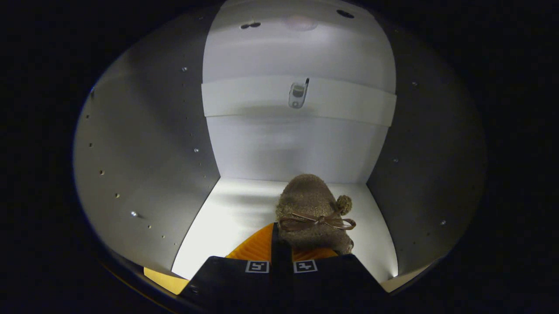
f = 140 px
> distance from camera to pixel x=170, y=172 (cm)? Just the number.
15.0
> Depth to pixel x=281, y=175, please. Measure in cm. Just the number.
28.9
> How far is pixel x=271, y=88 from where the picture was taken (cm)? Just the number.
18.9
